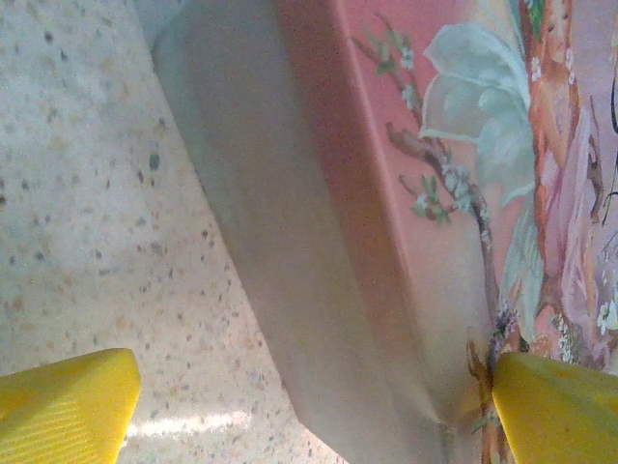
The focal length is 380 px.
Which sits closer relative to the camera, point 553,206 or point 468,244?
point 468,244

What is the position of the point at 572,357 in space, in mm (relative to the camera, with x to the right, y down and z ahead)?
(91, 43, 128)

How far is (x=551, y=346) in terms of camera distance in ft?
0.38

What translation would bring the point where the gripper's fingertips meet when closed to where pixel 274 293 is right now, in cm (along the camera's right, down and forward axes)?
(-1.2, -1.4, 2.9)

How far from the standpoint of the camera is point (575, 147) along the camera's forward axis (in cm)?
11.1

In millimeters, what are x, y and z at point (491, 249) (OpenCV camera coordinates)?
(42, 4, 86)

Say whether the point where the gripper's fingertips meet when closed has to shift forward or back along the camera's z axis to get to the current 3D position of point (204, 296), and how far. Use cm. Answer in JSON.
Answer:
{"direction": "forward", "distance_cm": 4.2}

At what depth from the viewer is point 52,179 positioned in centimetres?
10.5

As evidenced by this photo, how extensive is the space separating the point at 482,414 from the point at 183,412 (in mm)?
100

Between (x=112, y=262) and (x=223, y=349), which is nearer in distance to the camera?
(x=112, y=262)

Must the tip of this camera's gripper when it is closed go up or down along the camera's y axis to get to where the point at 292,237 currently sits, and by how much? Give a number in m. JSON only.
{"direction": "up", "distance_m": 0.033}

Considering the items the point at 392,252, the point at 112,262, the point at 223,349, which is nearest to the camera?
the point at 392,252

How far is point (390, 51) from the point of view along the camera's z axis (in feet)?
0.21

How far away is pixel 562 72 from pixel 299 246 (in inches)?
3.40

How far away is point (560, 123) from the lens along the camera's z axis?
0.340 ft

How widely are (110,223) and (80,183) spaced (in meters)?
0.01

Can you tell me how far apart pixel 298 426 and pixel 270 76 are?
0.492ft

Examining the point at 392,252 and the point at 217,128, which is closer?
the point at 392,252

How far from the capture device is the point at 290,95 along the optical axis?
74mm

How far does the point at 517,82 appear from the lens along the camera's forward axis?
0.09m

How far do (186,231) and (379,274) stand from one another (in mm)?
78

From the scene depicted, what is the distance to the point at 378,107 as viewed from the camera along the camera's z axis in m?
0.06

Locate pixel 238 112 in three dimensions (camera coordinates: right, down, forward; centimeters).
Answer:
(-1.8, -2.9, 9.3)

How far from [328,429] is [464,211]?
0.10m

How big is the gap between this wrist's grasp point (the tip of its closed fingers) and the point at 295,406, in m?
0.08

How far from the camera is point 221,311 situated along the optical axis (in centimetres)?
14.0

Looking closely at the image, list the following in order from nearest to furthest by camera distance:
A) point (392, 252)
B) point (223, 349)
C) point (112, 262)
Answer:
point (392, 252) → point (112, 262) → point (223, 349)
